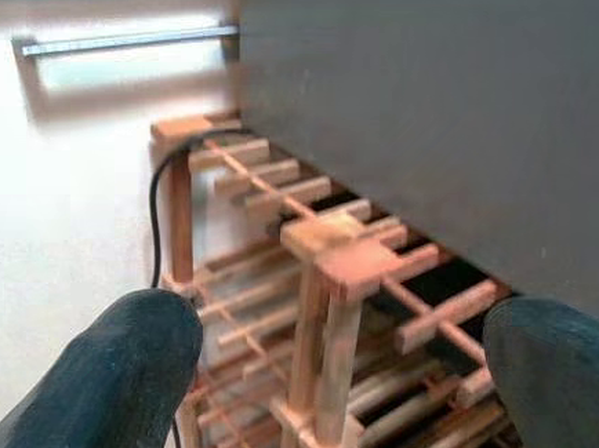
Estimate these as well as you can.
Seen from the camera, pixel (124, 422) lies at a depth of 68 mm.
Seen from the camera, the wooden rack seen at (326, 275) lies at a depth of 369 mm.
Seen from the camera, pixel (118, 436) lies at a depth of 66 mm.
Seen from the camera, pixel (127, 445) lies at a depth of 69 mm.
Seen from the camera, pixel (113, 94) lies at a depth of 508 mm.
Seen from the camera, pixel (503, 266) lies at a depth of 356 mm.
